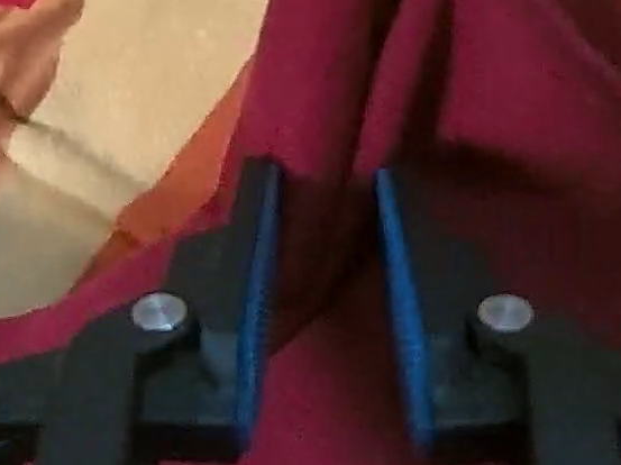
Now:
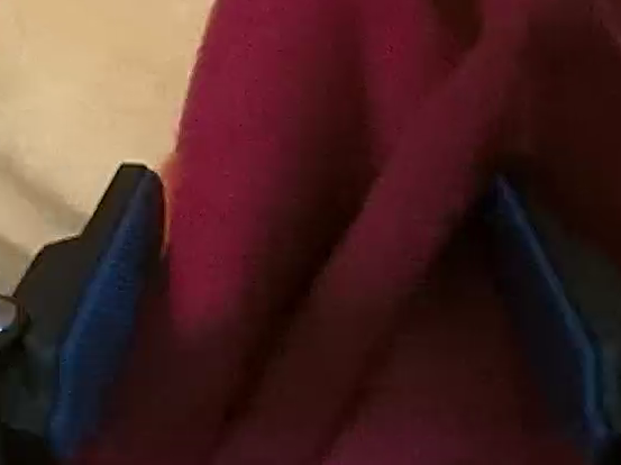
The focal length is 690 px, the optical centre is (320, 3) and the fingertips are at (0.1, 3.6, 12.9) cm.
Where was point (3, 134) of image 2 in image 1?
[75, 125]
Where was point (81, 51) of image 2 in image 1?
[135, 66]
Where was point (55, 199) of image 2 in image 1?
[114, 169]
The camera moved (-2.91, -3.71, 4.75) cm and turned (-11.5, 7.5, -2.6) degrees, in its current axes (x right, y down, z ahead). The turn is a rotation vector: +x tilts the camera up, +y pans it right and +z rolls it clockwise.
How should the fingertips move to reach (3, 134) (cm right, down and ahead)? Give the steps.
Same point in image 1: (75, 125)
Lens distortion: large, but it has little effect on this depth
Corrected for the turn = (75, 125) rotated by (11.5, -7.5, 2.6) degrees = (-31, -26)
Shift in y = -26 - 134 = -160 px
Pixels from centre = -26 - 3 = -29 px
Depth = (focal length · move down - pixels from centre · move ahead) / shift = (690 · (-3.71) - (-29) · 4.75) / (-160) = (-2559.9 - (-137.75)) / (-160) = -2422.15 / (-160) = 15.1 cm
Right of the camera ≈ -7.6 cm
Down from the camera ≈ 3.1 cm
From the fingertips = (right, down, depth) - fingertips = (-7.6, 3.1, 15.1) - (0.1, 3.6, 12.9) = (-7.7, -0.5, 2.2) cm
Would closing now pinch that exact spot? no
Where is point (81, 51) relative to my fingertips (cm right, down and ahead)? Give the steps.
Same point in image 1: (135, 66)
Lens distortion: small
Corrected for the turn = (135, 66) rotated by (11.5, -7.5, 2.6) degrees = (33, -84)
Shift in y = -84 - 51 = -135 px
Pixels from centre = -84 - 3 = -87 px
Depth = (focal length · move down - pixels from centre · move ahead) / shift = (690 · (-3.71) - (-87) · 4.75) / (-135) = (-2559.9 - (-413.25)) / (-135) = -2146.65 / (-135) = 15.9 cm
Right of the camera ≈ -5.8 cm
Down from the camera ≈ 1.2 cm
From the fingertips = (right, down, depth) - fingertips = (-5.8, 1.2, 15.9) - (0.1, 3.6, 12.9) = (-5.9, -2.4, 3.0) cm
Would closing now pinch that exact spot? no
